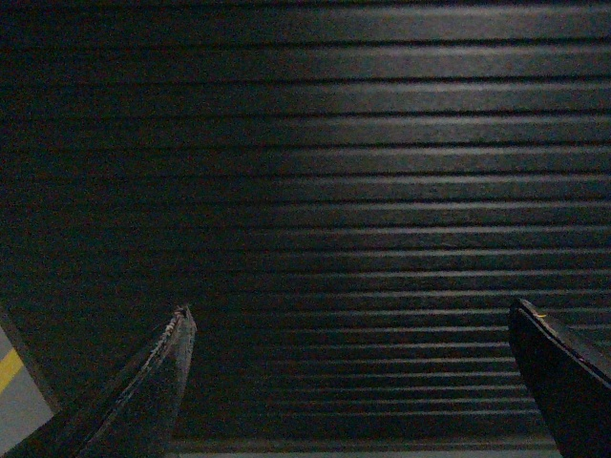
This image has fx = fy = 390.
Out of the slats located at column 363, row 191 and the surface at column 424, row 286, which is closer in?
The slats located at column 363, row 191.
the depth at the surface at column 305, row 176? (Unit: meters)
0.301 m.
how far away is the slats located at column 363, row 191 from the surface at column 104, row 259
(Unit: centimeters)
23.0 cm.
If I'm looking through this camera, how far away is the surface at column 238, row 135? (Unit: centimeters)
28.4 cm.
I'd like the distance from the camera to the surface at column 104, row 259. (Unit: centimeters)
33.3 cm.
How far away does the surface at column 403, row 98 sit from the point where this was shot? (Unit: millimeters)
272 mm.
